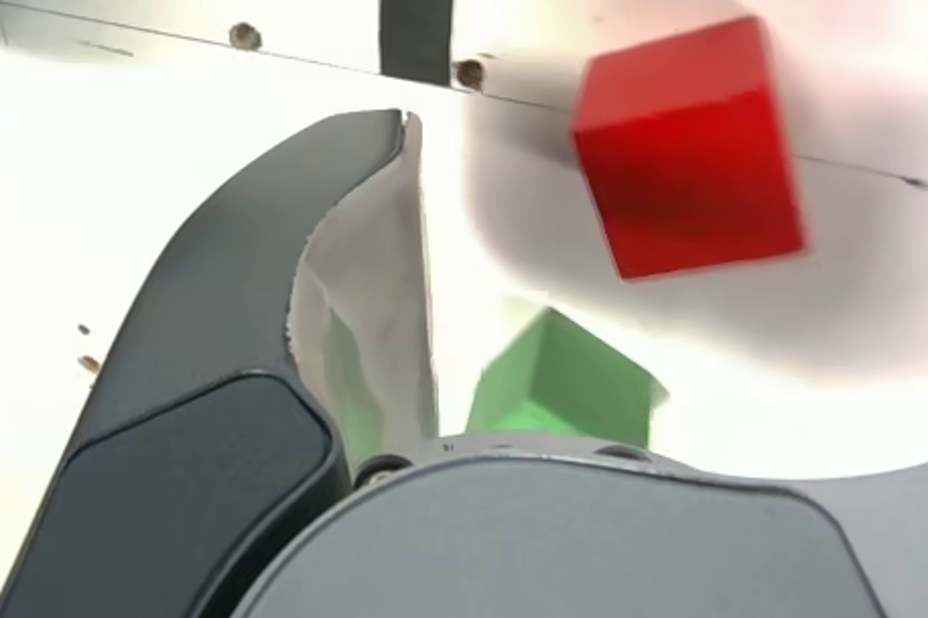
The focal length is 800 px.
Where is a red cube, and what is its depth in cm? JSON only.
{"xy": [693, 145], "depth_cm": 15.9}
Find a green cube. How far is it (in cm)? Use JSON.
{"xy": [567, 389], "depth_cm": 22.2}
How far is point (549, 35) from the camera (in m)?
0.20
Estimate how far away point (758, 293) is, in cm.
22.0
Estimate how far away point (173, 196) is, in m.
0.27
